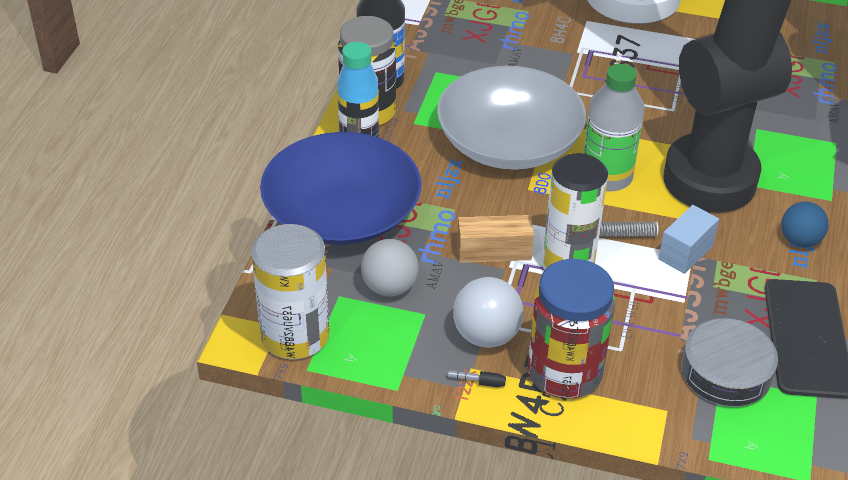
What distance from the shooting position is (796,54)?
5.304ft

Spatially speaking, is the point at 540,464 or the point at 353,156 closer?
the point at 353,156

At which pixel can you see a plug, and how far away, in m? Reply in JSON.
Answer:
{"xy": [482, 378], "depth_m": 1.235}

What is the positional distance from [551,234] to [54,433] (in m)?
1.26

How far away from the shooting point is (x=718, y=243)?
1383 mm

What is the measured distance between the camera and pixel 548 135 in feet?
4.90

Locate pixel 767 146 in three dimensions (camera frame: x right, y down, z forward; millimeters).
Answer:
(385, -105, 1494)

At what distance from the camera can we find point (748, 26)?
126.0 cm

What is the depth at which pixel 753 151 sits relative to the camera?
1434 mm

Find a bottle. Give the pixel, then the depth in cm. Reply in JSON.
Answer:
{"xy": [616, 125], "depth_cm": 137.3}

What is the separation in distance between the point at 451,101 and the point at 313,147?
0.17m

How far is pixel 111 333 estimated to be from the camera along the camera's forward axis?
2422 millimetres

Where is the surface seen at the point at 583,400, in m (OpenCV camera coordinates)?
(0.148, 0.148, 1.233)

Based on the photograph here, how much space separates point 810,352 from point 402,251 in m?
0.40

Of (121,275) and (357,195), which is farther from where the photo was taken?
(121,275)

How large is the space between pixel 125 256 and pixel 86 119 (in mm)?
436

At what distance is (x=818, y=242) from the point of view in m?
1.36

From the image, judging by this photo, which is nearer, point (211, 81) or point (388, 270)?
point (388, 270)

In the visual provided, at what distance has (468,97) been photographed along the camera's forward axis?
1.51m
